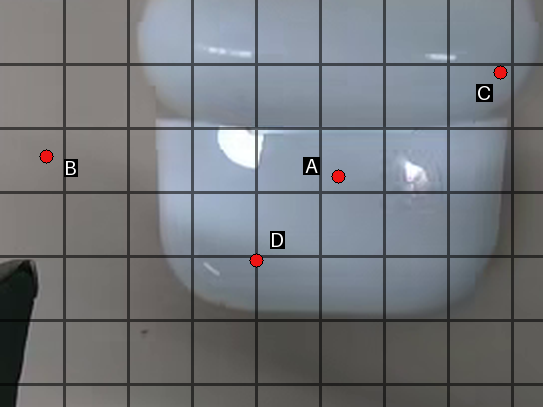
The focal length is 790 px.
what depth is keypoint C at 10.1 cm or so.
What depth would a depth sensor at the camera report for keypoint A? It's about 10.4 cm away.
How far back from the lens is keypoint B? Roughly 11.9 cm.
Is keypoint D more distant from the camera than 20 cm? No.
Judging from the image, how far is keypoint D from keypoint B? roughly 3.8 cm
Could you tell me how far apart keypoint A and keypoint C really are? It comes to 2.4 cm.
